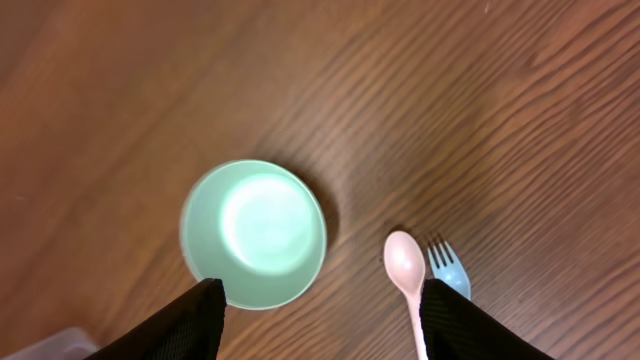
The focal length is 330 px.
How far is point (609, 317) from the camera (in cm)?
26.1
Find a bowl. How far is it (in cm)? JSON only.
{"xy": [252, 223], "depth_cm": 30.8}
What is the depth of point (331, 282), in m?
0.299
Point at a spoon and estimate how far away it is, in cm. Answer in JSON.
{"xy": [405, 266], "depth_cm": 27.4}
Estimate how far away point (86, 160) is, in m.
0.338
